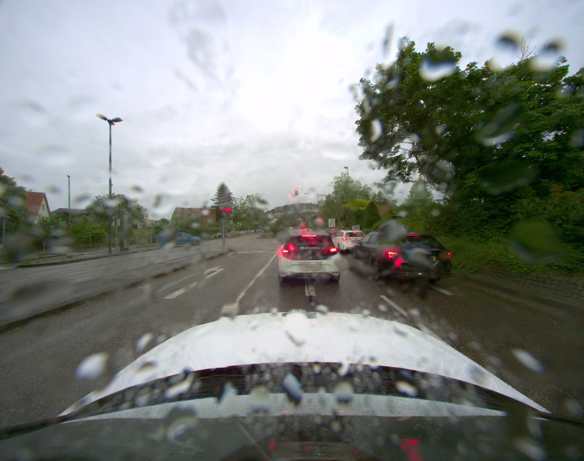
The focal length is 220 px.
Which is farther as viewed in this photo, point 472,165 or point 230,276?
point 472,165

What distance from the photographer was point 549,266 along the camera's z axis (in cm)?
561

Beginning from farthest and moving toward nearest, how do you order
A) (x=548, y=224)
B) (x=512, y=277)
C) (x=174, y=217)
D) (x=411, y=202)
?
(x=174, y=217) > (x=411, y=202) > (x=548, y=224) > (x=512, y=277)

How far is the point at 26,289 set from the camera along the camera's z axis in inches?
240

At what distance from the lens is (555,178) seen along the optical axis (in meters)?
7.50

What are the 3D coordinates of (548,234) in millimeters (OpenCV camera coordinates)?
(7396, 152, 6411)

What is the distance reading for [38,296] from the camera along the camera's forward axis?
483 cm

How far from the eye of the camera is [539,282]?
206 inches

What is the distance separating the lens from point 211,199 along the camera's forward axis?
79.8 m

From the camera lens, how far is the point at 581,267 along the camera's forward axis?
5.46 m

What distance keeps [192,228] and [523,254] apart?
43.9 m

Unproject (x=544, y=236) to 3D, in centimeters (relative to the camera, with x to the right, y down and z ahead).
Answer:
(734, 21, 645)

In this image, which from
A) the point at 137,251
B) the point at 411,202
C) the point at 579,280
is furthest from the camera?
the point at 411,202

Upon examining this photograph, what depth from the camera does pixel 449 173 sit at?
1068 centimetres

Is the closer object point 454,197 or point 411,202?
point 454,197

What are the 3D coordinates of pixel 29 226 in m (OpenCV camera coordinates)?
(-38.85, -0.34, 31.86)

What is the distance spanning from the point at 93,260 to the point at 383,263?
1666 centimetres

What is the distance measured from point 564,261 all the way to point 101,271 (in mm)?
15039

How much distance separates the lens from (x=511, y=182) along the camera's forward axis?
8475mm

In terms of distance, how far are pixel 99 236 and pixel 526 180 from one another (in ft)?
149

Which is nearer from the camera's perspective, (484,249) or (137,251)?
(484,249)

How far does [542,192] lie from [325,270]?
8466 mm

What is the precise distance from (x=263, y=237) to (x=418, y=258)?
99.6 ft
